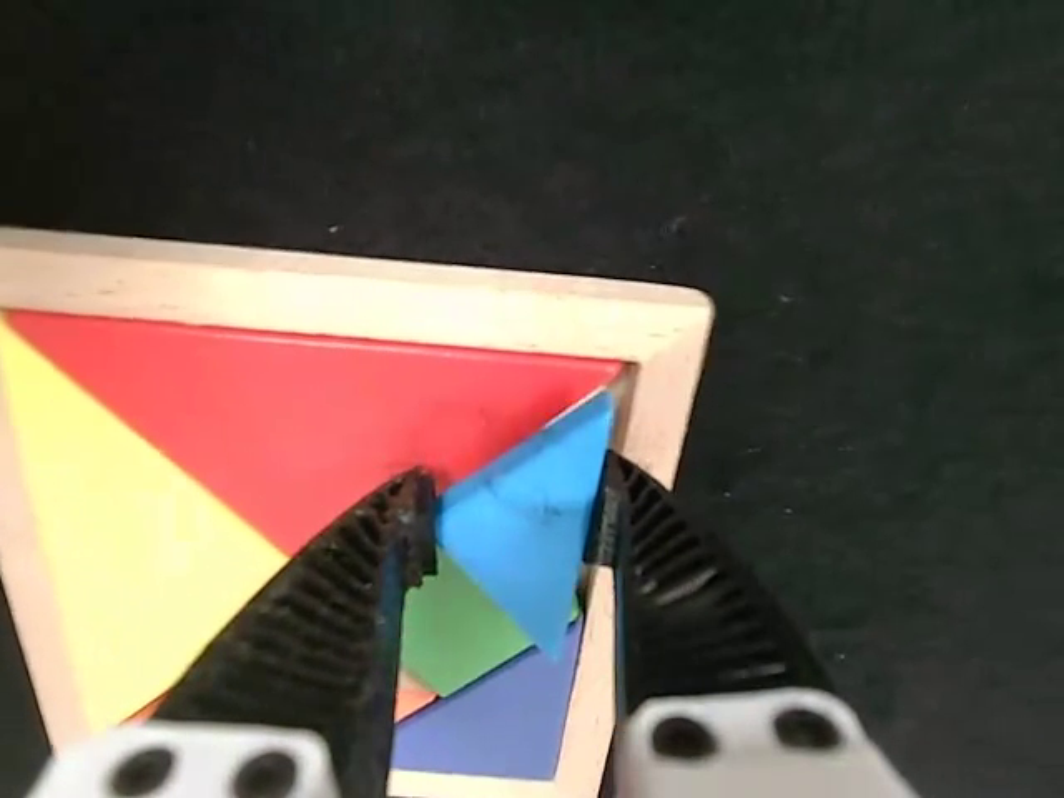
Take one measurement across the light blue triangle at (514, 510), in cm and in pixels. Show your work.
True span: about 2.4 cm
Edge pixels: (443, 494), (589, 527)
Apparent span = sqrt((589 - 443)^2 + (527 - 494)^2) = 150 px
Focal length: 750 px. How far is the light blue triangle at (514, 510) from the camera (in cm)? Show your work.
Depth = focal length * true span / apparent span = 750 * 2.4 / 150 = 12.0 cm
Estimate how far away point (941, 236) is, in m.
0.124
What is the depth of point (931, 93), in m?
0.113
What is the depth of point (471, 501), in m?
0.119
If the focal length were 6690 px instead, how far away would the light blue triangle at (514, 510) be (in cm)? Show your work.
Depth = focal length * true span / apparent span = 6690 * 2.4 / 150 = 107.0 cm
